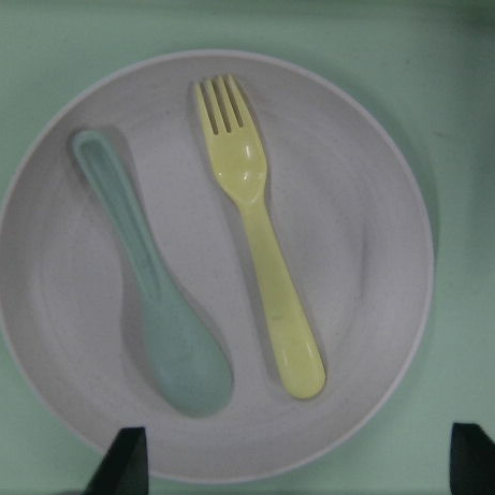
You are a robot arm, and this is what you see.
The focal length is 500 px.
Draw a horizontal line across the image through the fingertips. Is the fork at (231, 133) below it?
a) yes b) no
b
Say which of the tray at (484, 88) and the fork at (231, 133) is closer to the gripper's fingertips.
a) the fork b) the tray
a
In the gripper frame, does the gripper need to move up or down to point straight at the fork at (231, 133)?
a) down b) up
b
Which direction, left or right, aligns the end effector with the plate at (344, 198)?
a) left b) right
b
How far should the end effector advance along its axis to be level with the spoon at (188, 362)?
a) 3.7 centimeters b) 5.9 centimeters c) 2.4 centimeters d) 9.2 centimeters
d
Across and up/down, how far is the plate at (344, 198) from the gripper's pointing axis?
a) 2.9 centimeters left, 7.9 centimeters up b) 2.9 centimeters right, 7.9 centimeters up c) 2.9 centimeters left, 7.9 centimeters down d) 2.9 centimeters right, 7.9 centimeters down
b
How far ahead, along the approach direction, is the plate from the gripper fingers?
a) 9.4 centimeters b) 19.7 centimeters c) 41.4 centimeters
a
